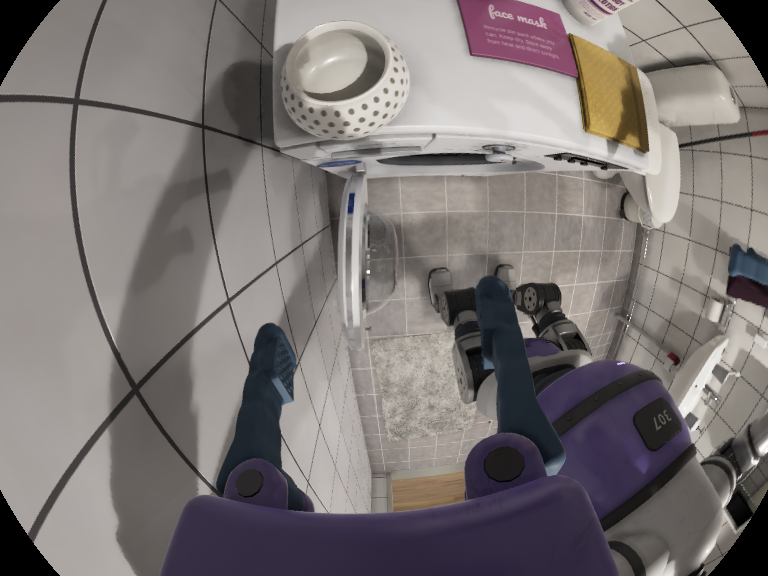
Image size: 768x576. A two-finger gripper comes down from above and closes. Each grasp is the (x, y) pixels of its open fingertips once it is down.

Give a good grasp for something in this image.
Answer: [[370, 72], [415, 58]]

